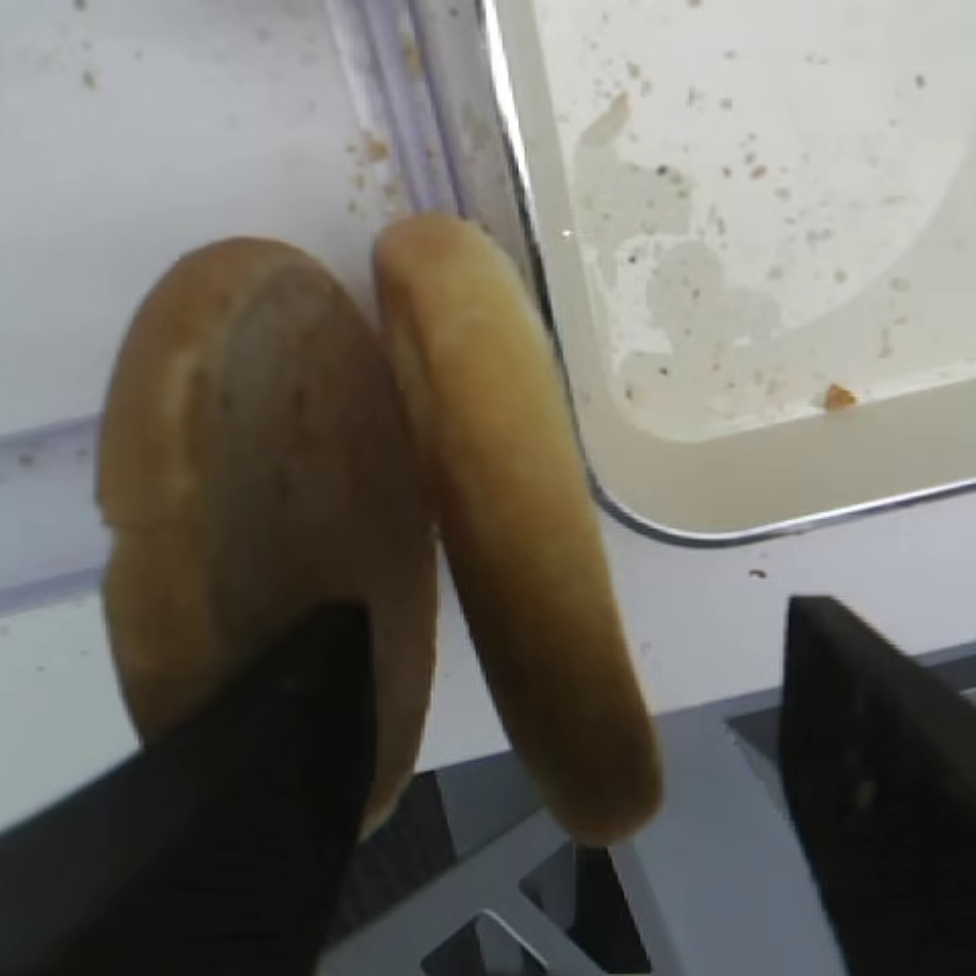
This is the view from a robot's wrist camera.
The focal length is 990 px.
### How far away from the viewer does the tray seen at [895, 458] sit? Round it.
~19 cm

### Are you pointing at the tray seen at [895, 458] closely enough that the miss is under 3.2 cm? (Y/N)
N

